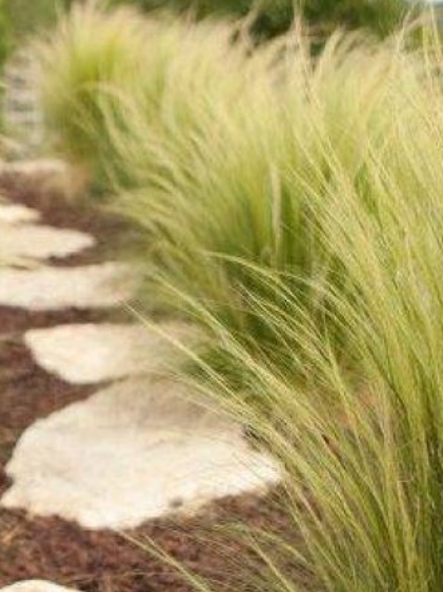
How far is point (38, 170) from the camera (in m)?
7.191
